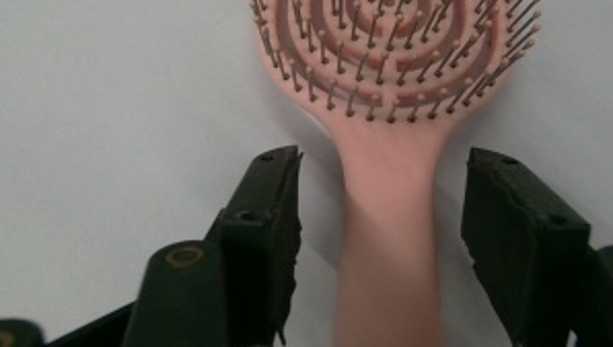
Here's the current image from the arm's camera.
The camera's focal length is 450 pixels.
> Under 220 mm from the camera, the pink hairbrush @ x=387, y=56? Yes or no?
Yes
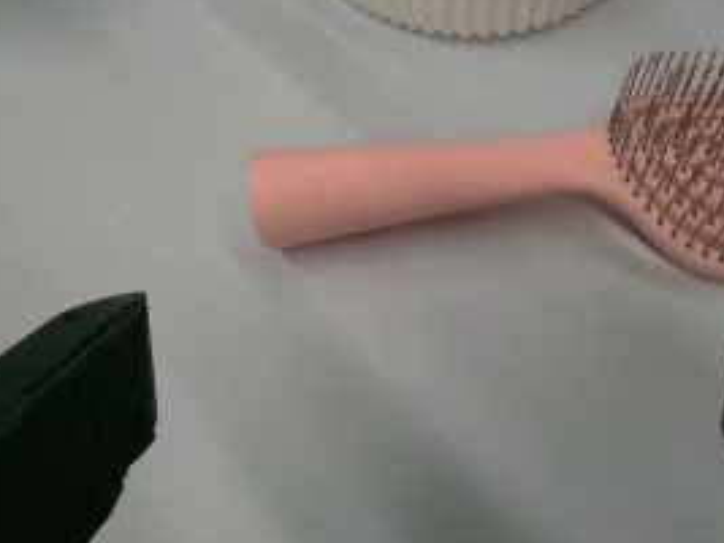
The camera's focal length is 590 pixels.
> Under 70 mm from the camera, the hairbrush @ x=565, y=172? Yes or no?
No
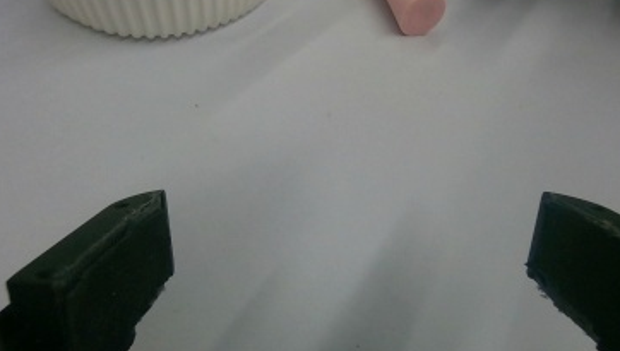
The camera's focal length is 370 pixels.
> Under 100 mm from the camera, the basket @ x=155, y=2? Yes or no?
No
